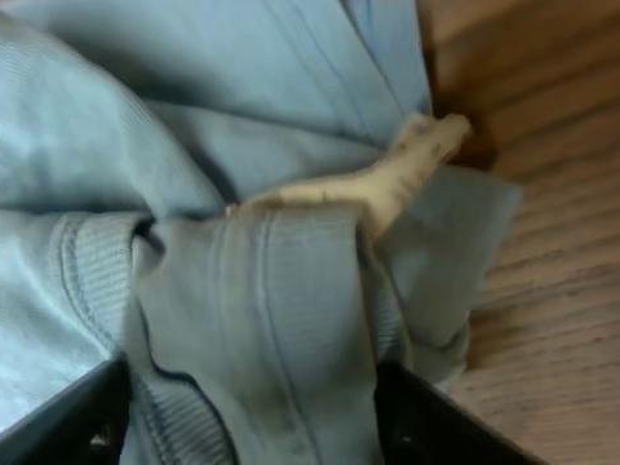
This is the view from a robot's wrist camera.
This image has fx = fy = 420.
<question>Exercise: find the lateral displacement from the fingertips to the shirt at column 227, row 194.</question>
<answer>0.6 centimeters left.</answer>
<question>Need to align with the cream strip at column 408, row 163: what's my horizontal and vertical correction?</question>
<answer>3.5 centimeters right, 4.6 centimeters up.</answer>
<question>What forward distance along the gripper's axis separates the fingertips from the cream strip at column 408, row 163?</question>
<answer>About 1.8 centimeters.</answer>
<question>Up-down offset from the TCP line to the shirt at column 227, row 194, per the wrist camera?</question>
<answer>3.5 centimeters up.</answer>
<question>How far ahead, along the approach direction, is the shirt at column 227, row 194 from the gripper fingers?</question>
<answer>About 3.0 centimeters.</answer>
